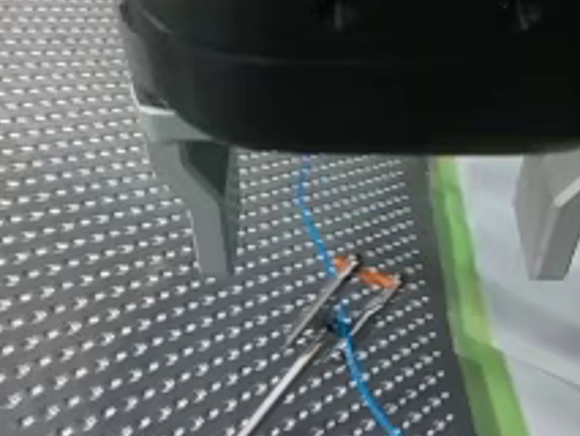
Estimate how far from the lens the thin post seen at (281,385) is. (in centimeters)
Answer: 42.2 cm
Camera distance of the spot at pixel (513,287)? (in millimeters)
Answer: 776 mm
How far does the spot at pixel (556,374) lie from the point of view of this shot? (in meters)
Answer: 0.699 m
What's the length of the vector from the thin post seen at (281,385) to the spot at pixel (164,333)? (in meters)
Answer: 0.118 m
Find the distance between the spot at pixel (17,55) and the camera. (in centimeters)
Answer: 65.1 cm
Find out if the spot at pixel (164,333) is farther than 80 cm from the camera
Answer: no
